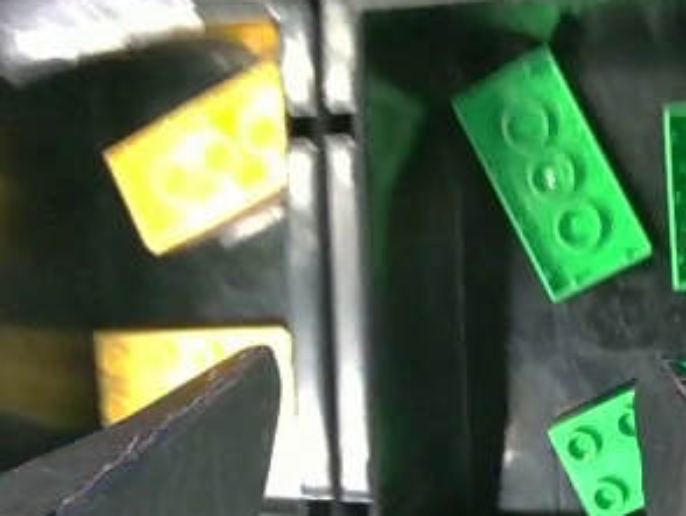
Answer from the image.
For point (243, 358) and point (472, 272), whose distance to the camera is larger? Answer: point (472, 272)
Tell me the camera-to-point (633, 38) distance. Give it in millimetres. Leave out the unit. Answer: 231
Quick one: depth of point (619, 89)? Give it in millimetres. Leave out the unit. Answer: 246
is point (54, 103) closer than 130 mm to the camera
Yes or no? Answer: No
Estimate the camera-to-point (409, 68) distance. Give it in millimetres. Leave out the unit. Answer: 227
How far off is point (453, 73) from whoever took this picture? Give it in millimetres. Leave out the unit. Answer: 254
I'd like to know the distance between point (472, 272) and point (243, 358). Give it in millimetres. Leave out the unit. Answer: 137
